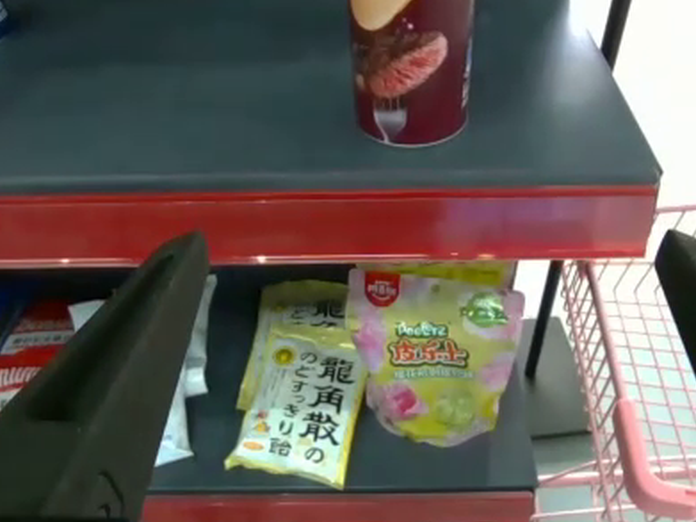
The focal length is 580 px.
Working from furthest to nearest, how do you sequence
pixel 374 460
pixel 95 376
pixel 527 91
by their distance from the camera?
pixel 374 460
pixel 527 91
pixel 95 376

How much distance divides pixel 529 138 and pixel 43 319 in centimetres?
70.2

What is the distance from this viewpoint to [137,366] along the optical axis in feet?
0.306

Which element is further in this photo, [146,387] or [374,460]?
[374,460]

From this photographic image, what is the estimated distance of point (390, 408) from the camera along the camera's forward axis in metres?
0.620

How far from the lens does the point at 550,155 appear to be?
307 millimetres

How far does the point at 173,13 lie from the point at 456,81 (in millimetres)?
295

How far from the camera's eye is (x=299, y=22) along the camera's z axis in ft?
1.515

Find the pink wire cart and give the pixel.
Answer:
[677, 494]

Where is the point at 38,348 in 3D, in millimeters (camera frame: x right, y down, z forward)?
(-377, 107, 728)

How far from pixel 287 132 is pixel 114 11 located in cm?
25.6

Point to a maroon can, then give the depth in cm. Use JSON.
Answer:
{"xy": [413, 40], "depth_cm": 27.9}

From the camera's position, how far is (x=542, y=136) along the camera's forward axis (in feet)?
1.054

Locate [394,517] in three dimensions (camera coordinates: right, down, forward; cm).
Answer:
(5.0, 28.0, 62.6)

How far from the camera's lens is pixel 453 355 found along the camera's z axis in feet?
1.841

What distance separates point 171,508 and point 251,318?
9.82 inches

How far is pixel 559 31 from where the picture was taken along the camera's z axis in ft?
1.364

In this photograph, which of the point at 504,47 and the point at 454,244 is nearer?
the point at 454,244

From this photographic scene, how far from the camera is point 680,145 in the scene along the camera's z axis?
6.258 feet
